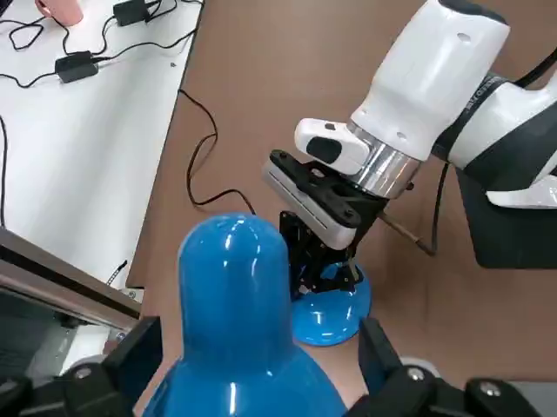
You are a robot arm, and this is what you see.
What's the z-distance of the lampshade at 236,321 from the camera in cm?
Roughly 14 cm
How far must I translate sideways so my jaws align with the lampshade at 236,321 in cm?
1 cm to the left
